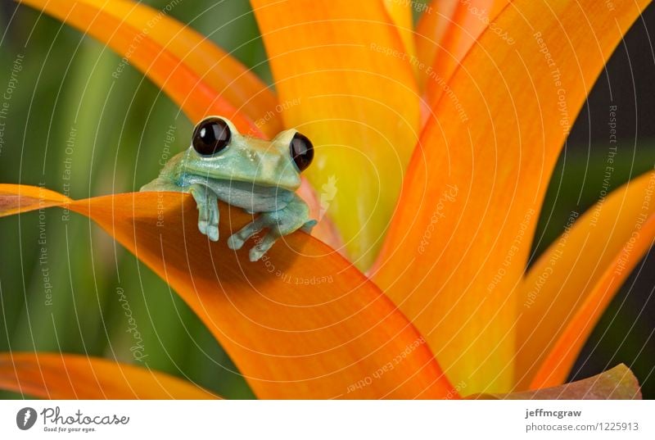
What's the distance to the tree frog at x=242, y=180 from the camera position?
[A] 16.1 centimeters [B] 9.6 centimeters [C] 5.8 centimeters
A
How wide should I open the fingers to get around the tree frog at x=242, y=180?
2.1 centimeters
